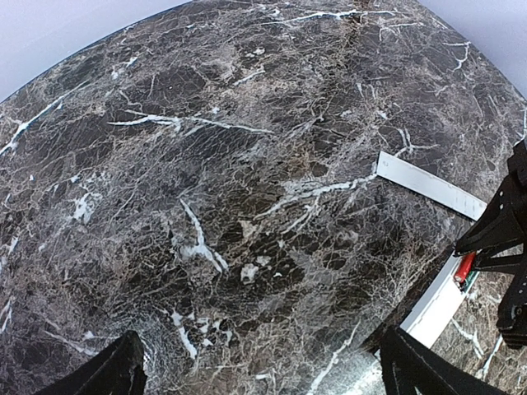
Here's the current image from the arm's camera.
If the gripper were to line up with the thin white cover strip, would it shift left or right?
Right, that's it.

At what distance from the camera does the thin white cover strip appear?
252 mm from the camera.

